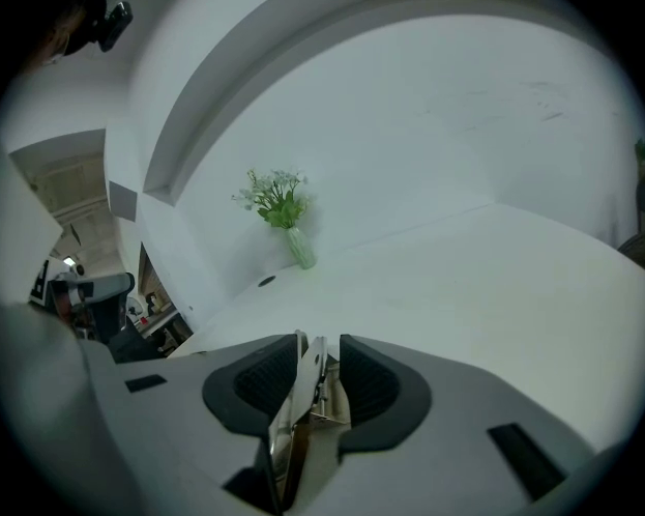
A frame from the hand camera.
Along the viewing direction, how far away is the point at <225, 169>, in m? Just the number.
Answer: 0.495
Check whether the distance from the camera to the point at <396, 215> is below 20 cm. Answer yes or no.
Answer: no
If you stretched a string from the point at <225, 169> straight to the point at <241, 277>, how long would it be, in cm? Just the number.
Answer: 48.0
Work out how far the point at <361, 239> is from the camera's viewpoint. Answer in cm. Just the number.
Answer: 44.1
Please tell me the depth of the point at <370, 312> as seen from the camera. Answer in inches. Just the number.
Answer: 7.5
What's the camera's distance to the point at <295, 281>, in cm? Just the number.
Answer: 40.8
